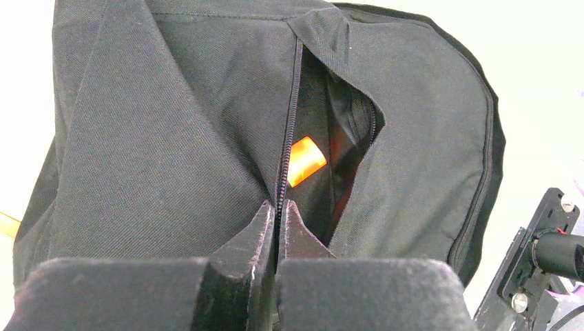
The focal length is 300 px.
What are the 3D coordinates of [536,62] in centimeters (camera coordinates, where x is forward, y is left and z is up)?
(47.7, -39.1, 17.2)

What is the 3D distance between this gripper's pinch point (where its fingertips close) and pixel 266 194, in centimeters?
1.9

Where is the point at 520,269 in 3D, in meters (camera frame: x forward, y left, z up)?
(0.447, -0.343, -0.154)

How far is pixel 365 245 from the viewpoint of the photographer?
0.770 ft

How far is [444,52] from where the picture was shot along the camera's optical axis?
0.287 metres

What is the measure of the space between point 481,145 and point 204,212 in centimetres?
28.8

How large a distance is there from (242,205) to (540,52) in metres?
0.573

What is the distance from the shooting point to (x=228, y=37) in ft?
0.691

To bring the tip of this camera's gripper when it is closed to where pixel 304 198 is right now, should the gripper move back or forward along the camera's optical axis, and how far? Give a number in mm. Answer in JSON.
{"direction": "forward", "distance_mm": 74}

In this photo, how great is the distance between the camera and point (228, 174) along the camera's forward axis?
0.538 ft

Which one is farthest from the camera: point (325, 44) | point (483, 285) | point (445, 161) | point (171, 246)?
point (483, 285)

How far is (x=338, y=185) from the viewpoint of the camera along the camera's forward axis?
235 millimetres

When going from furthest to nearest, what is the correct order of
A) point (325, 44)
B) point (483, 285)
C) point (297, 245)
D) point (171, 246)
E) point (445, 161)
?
point (483, 285) > point (445, 161) > point (325, 44) > point (171, 246) > point (297, 245)

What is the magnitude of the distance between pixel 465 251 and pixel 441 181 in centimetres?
8.2

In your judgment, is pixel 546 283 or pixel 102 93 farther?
pixel 546 283

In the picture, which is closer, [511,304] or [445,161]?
[445,161]

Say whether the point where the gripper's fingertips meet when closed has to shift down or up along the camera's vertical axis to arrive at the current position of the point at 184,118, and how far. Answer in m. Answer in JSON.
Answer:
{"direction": "up", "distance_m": 0.048}

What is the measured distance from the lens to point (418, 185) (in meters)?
0.273

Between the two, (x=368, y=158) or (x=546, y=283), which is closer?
(x=368, y=158)

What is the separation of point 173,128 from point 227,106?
0.042 metres

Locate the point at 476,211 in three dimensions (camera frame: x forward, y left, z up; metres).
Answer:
(0.304, -0.188, -0.044)

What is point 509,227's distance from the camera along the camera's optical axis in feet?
1.484

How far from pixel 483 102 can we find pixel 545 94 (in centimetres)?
28.4

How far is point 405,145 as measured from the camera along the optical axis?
0.262 metres

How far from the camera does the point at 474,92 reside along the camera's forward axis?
0.300 meters

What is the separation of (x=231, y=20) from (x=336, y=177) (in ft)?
0.463

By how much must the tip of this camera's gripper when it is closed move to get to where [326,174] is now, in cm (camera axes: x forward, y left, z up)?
(8.4, -3.2, 1.5)
